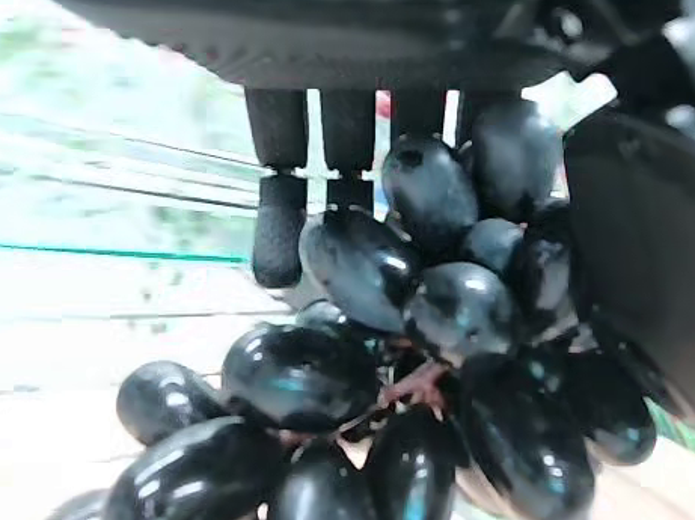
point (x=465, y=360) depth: 8.3 centimetres
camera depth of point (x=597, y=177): 6.9 centimetres
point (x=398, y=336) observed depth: 9.2 centimetres
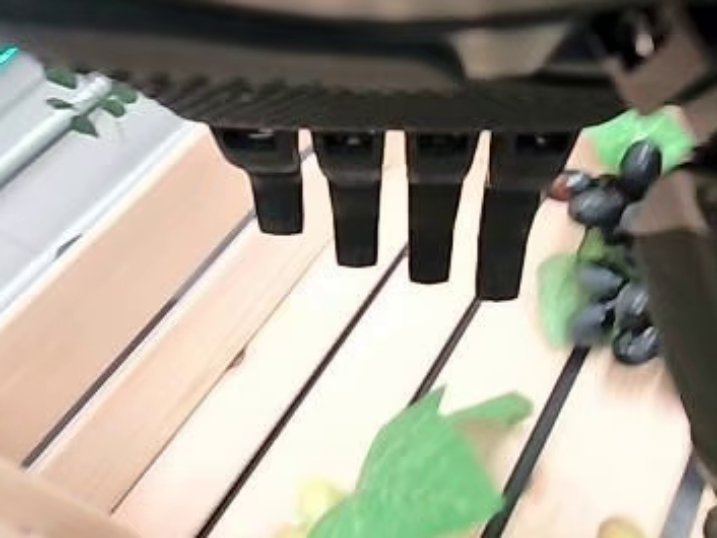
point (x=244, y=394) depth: 30.3 centimetres
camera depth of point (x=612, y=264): 26.8 centimetres
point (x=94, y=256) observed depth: 28.1 centimetres
